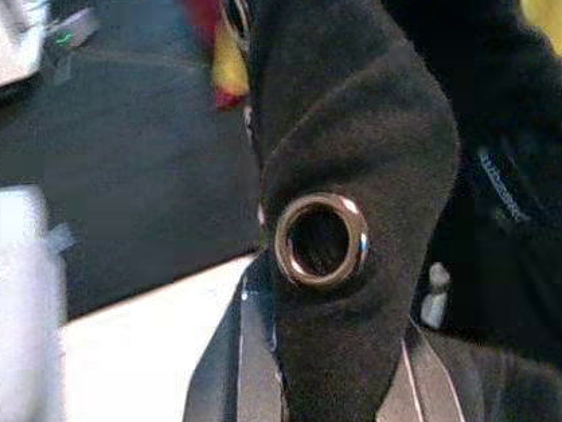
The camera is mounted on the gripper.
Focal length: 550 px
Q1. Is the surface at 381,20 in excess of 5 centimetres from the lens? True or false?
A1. true

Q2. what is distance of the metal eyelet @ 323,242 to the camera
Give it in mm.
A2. 69 millimetres

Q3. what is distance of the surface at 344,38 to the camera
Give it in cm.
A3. 7.1 centimetres

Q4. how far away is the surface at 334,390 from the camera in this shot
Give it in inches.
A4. 2.7 inches

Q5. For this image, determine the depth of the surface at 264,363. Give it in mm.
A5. 73 millimetres

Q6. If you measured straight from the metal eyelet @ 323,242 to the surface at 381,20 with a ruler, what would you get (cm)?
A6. 3.0 centimetres

